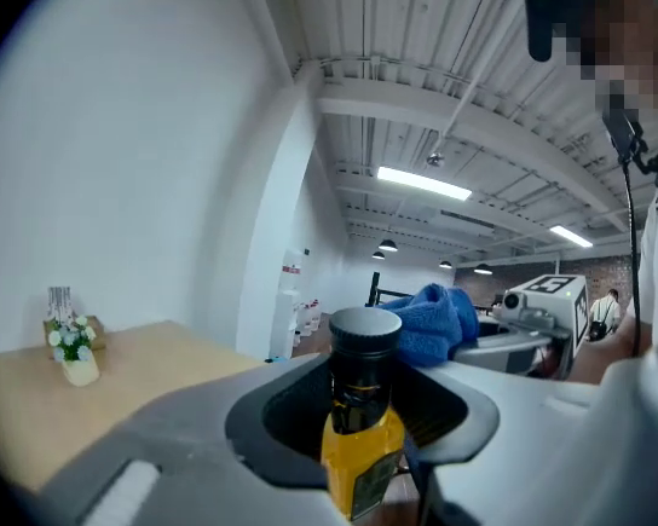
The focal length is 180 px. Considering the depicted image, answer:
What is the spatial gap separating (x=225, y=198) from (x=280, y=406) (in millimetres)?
1315

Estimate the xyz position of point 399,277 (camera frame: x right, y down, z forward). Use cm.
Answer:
(176.2, 37.3, 432.9)

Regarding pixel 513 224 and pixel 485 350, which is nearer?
pixel 485 350

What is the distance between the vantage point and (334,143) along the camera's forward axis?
7.924 ft

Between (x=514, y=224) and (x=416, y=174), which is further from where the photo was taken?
(x=514, y=224)

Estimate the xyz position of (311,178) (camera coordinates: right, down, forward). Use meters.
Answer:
(-0.267, -1.192, 2.445)

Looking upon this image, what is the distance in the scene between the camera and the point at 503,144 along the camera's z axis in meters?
1.035

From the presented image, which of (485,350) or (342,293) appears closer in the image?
(485,350)

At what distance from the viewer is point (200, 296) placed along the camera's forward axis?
1.040 metres

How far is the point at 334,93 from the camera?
1.290 meters

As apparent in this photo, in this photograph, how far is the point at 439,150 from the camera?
1.885 meters

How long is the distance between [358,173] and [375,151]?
74.3 centimetres

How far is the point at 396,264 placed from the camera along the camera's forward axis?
4.368 metres

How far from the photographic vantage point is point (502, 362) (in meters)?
0.083

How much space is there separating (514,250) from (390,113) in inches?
201.18

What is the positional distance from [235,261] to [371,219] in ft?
12.375

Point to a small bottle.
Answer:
(361, 431)

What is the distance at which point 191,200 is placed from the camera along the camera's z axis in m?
0.846
